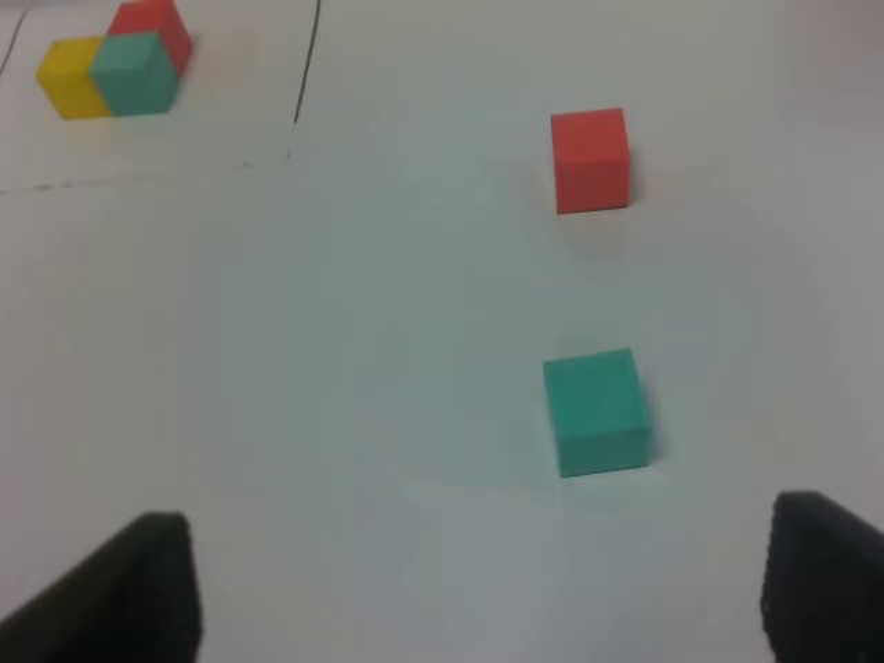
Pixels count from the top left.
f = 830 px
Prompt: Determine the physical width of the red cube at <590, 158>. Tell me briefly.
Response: Just about 40 mm.

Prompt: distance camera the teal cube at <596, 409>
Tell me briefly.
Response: About 366 mm.

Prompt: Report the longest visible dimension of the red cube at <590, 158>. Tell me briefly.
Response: Maybe 56 mm.

